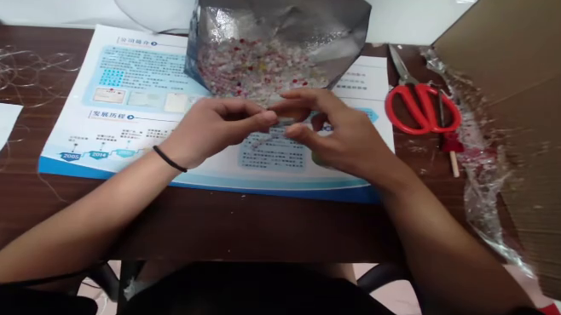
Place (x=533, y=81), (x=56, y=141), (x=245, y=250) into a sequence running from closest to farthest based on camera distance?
(x=56, y=141)
(x=533, y=81)
(x=245, y=250)

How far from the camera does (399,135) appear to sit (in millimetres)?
396

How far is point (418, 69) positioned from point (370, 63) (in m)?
0.07

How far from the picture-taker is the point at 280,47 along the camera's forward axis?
0.38 meters

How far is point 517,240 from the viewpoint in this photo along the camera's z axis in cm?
37.4

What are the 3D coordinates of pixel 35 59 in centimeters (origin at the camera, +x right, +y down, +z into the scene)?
(-32.6, -17.5, 30.6)

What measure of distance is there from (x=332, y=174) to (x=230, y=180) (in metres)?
0.12

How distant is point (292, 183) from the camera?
32.6cm

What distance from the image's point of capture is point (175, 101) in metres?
0.34

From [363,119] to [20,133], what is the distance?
0.38 metres

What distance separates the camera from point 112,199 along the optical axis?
0.22m

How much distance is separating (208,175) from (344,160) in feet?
0.49

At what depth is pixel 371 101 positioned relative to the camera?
40.2cm

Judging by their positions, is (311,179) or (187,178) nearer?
(187,178)

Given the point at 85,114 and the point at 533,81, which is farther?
the point at 533,81

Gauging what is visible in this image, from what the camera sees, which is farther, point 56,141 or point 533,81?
point 533,81

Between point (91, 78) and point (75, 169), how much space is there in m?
0.16

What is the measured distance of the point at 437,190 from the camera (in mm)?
378

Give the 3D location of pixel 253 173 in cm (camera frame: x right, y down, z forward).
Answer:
(-3.3, 2.5, 32.1)

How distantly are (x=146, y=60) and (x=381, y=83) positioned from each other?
33.0 centimetres

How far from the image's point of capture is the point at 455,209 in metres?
0.38

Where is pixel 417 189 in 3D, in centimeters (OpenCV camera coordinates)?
(11.7, 3.7, 26.9)

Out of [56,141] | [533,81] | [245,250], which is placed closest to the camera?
[56,141]
